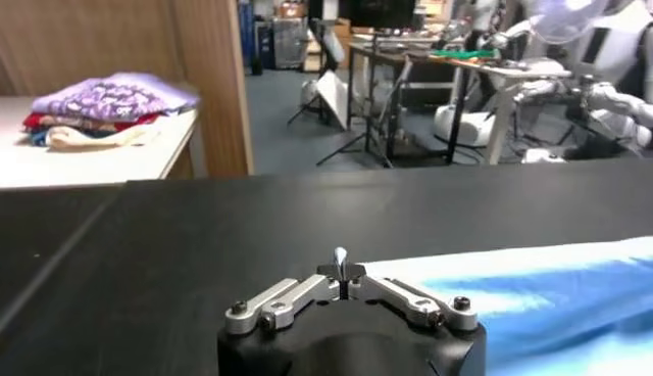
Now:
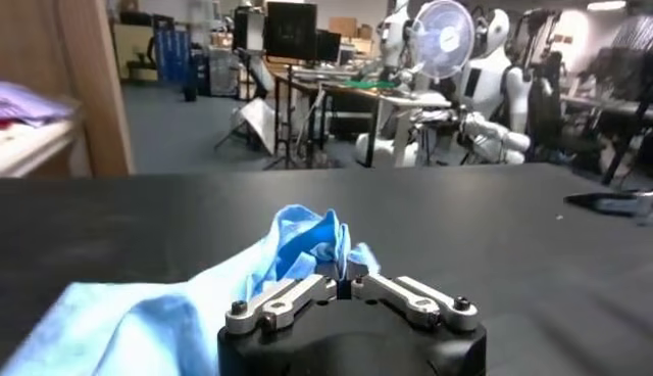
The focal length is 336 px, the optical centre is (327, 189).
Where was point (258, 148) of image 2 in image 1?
[330, 123]
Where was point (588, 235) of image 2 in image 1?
out of view
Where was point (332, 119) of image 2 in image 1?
[405, 90]
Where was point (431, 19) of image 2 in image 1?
out of view
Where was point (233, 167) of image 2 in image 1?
[308, 143]
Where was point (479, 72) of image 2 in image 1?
[605, 31]
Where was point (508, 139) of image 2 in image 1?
[643, 113]
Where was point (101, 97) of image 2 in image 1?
[221, 83]
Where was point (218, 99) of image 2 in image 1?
[283, 72]
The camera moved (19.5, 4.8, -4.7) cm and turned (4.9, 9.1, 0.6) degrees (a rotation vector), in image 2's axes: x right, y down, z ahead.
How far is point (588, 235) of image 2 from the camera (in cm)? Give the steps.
Same point in image 1: out of view, so can't triangulate
Estimated depth ≈ 50.4 cm
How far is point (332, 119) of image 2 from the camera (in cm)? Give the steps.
Same point in image 1: (405, 90)
Lens distortion: small
Without the rotation = (405, 90) rotated by (-4.9, -9.1, -0.6) degrees = (348, 122)
Parallax in x = 348 − 332 = 16 px
Pixels from centre = 348 − 327 = 21 px
Depth = (focal length × move right − pixels from centre × move ahead) / parallax = (336 × 19.5 − 21 × (-4.7)) / 16 = (6552 − (-98.7)) / 16 = 6650.7 / 16 = 415.7 cm
